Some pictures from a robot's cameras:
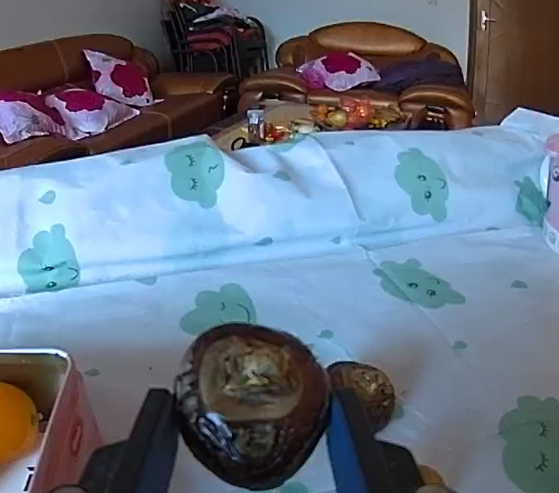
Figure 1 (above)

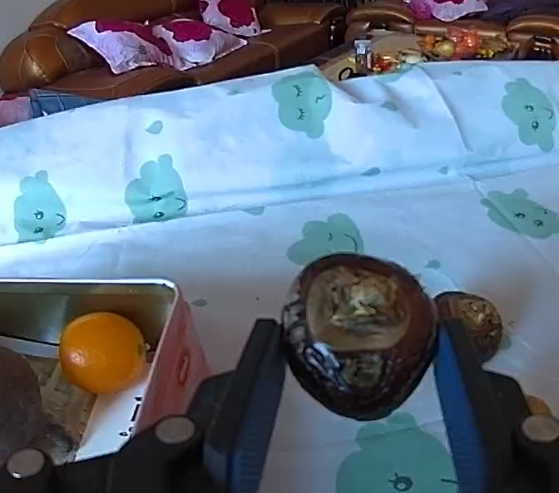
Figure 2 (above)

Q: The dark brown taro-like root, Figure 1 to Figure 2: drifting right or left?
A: right
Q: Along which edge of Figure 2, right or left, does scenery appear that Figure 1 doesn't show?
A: left
